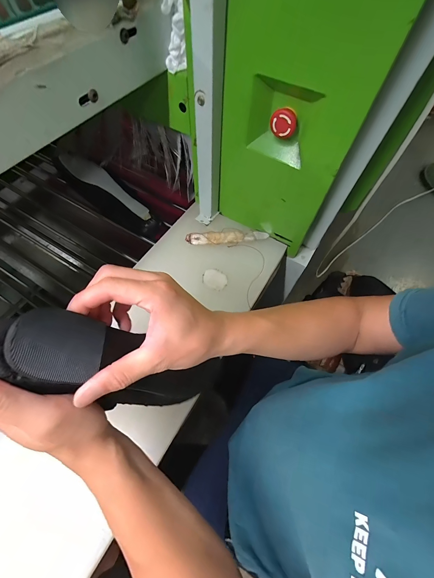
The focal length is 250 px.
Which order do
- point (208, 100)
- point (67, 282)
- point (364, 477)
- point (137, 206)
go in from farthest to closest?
point (67, 282)
point (137, 206)
point (208, 100)
point (364, 477)

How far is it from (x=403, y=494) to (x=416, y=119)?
1.522 ft

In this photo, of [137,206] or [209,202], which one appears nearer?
[209,202]

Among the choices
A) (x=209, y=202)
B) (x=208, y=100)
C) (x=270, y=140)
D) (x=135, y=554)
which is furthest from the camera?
(x=209, y=202)

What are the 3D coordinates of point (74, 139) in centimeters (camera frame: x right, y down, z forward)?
(-32.2, -33.6, 56.5)

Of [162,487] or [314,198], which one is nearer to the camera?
[162,487]

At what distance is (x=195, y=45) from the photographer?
310 mm

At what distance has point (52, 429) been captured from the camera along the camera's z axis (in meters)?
0.187

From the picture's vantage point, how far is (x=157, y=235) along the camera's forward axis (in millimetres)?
609

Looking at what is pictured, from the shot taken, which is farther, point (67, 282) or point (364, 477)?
point (67, 282)

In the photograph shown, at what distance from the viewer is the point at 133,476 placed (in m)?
0.231

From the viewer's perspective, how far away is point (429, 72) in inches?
11.45

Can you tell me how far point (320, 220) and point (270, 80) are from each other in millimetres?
266

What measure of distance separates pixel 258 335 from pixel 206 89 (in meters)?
0.339

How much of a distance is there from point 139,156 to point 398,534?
0.669m

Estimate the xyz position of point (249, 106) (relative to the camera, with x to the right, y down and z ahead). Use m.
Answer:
(0.048, -0.275, 0.379)

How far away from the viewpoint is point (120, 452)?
0.768ft

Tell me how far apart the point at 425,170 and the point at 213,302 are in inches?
89.02

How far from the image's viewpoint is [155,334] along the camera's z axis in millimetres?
224

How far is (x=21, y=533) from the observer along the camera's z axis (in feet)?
1.076

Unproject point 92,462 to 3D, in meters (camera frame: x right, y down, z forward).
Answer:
(-0.109, 0.153, 0.220)

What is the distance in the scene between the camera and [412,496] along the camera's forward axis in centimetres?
16.8

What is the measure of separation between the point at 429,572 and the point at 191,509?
20.6 centimetres
